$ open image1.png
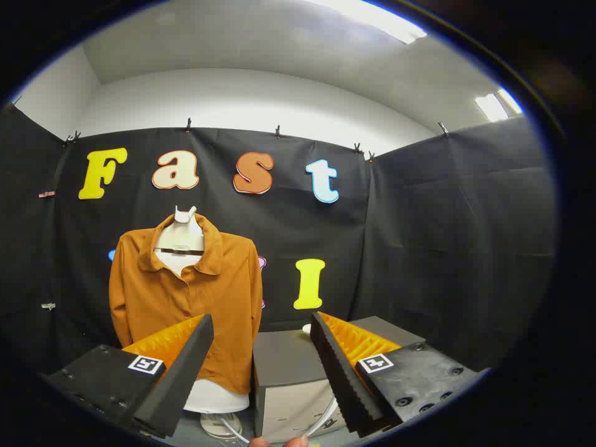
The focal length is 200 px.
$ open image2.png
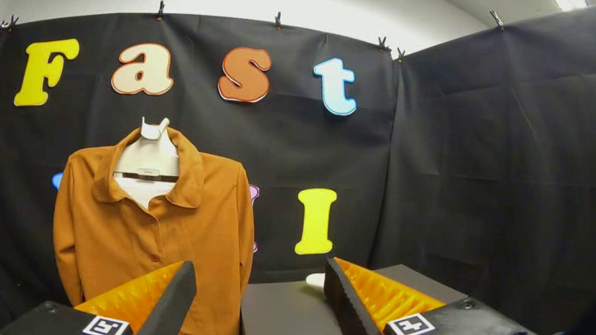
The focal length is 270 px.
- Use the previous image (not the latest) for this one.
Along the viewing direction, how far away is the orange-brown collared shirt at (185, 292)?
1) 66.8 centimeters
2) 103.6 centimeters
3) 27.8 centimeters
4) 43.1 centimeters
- 4) 43.1 centimeters
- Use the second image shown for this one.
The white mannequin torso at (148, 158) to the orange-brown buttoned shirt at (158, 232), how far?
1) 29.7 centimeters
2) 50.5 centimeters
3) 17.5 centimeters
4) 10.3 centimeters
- 3) 17.5 centimeters
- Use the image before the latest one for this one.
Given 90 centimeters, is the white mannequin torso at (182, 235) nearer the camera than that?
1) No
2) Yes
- 2) Yes
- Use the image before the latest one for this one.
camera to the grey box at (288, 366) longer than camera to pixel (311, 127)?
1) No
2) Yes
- 1) No
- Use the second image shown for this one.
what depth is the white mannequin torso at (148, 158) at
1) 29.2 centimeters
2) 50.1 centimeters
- 2) 50.1 centimeters
